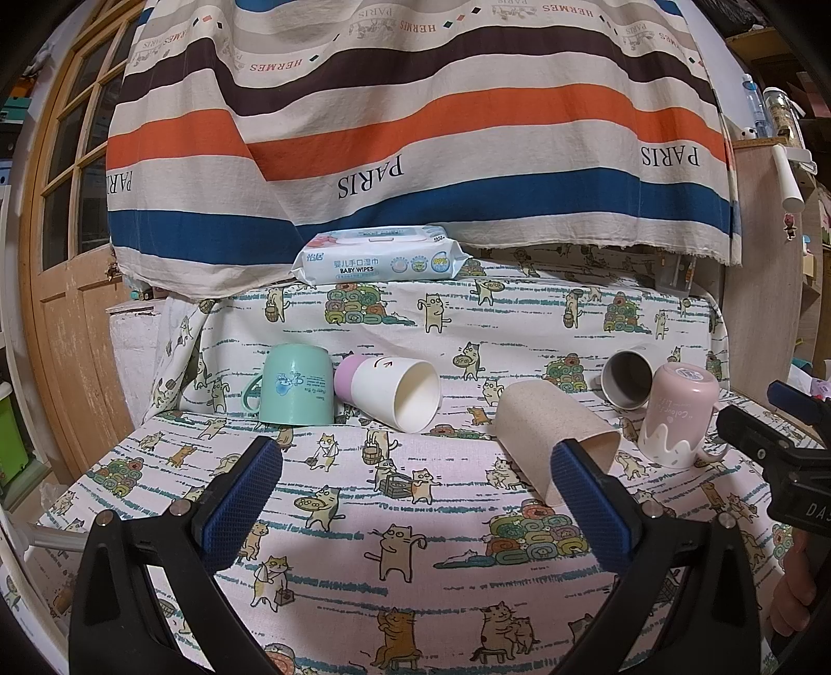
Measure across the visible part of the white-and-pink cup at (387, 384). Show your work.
Physical size ≈ 6.9 cm
Opposite edges: (384, 423), (390, 357)
Apparent size = √((390 − 384)² + (423 − 357)²) = 66 px
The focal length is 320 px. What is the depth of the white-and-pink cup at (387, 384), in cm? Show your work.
Distance from the camera = focal length × physical size / apparent size = 320 × 6.9 / 66 = 33.5 cm
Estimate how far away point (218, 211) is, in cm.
31.9
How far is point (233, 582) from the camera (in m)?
0.139
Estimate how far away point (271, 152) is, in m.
0.341
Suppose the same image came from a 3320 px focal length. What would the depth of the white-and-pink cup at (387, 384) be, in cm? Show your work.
Distance from the camera = focal length × physical size / apparent size = 3320 × 6.9 / 66 = 347.1 cm
